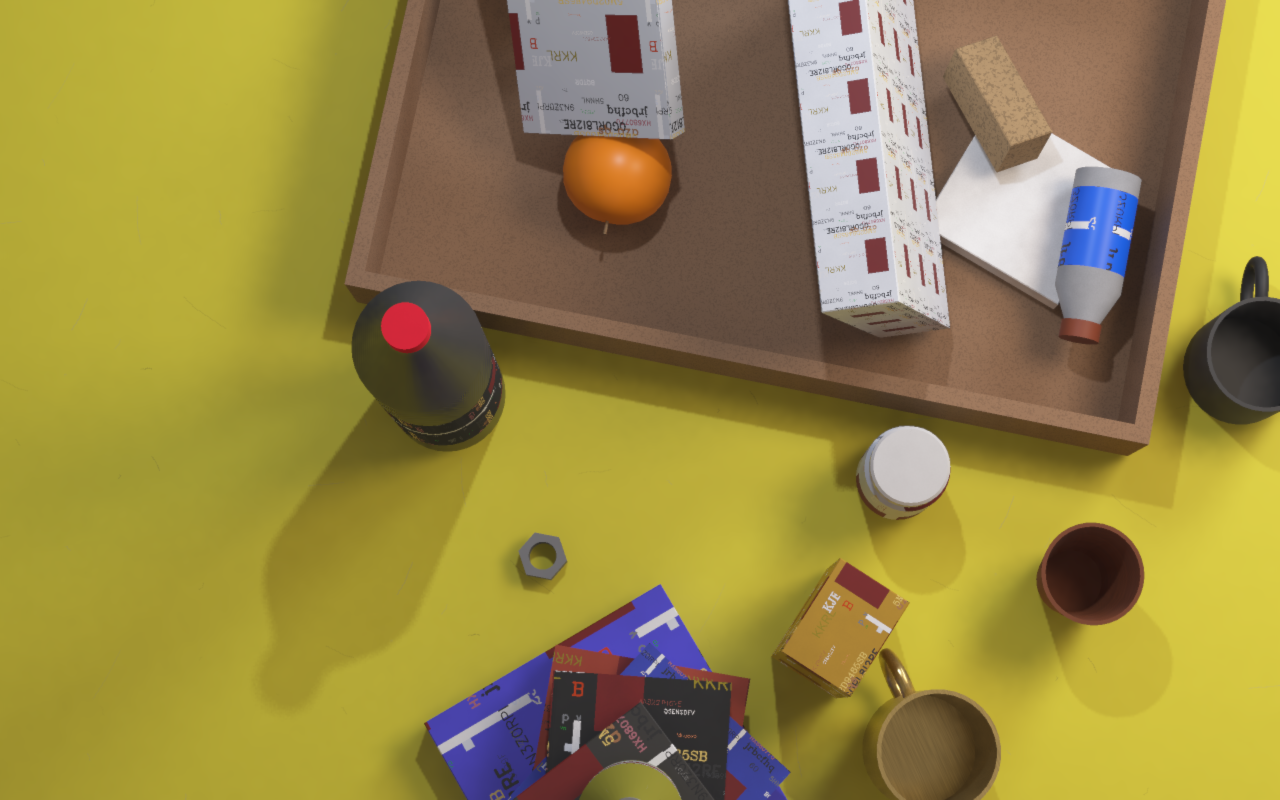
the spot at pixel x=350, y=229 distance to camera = 5.8 ft
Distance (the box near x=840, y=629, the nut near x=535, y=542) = 0.8 ft
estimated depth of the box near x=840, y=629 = 5.3 ft
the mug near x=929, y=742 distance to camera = 5.6 ft
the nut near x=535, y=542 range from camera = 5.7 ft
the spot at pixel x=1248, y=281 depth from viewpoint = 5.7 ft
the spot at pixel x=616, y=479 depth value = 5.7 ft
